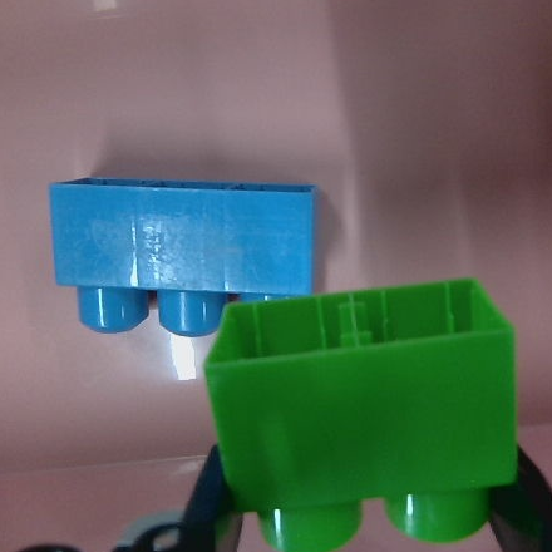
Is 4 inches more than the distance from the fingertips to the green block? Return a boolean.
Answer: true
